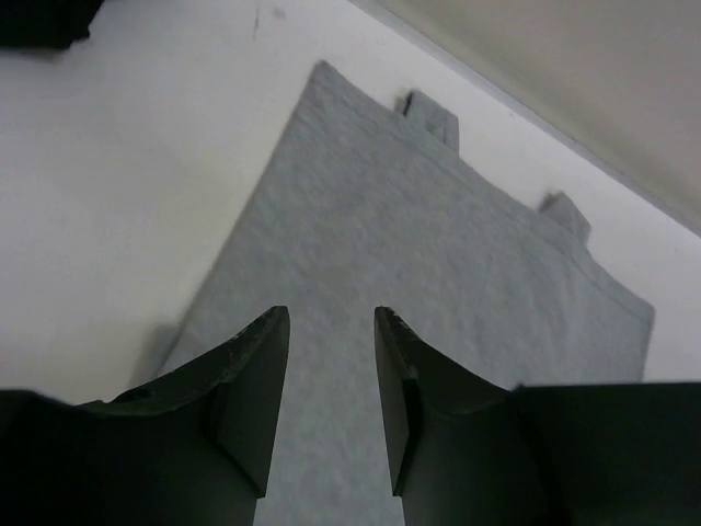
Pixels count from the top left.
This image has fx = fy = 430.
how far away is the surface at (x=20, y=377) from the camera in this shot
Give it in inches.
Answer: 7.4 inches
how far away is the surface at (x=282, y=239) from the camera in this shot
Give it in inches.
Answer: 10.0 inches
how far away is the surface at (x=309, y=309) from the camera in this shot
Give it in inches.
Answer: 10.0 inches
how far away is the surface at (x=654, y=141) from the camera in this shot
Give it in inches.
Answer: 15.9 inches
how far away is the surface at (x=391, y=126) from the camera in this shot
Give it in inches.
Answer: 12.1 inches
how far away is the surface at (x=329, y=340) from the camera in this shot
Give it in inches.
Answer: 10.1 inches
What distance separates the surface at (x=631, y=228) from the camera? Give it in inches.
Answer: 16.6 inches
